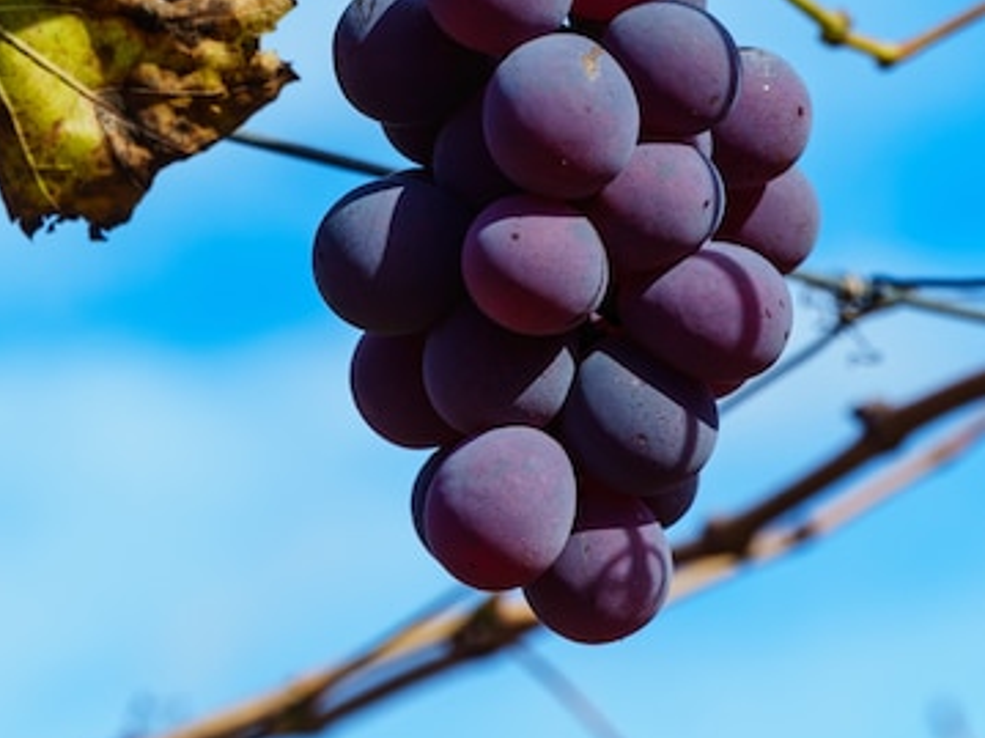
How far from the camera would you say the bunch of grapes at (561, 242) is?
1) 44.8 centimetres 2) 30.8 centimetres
1) 44.8 centimetres
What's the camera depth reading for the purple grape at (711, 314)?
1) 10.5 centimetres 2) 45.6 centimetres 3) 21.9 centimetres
2) 45.6 centimetres
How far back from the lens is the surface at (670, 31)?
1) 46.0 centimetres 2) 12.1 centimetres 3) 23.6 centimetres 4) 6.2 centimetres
1) 46.0 centimetres
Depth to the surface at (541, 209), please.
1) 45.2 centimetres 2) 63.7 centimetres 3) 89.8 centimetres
1) 45.2 centimetres
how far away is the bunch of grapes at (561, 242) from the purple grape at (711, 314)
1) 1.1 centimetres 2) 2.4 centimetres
2) 2.4 centimetres
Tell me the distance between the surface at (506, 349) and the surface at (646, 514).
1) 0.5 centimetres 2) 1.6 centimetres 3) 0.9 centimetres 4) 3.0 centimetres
4) 3.0 centimetres
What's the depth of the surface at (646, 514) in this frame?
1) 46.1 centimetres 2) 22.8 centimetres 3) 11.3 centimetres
1) 46.1 centimetres
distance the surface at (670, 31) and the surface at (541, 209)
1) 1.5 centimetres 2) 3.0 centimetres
2) 3.0 centimetres
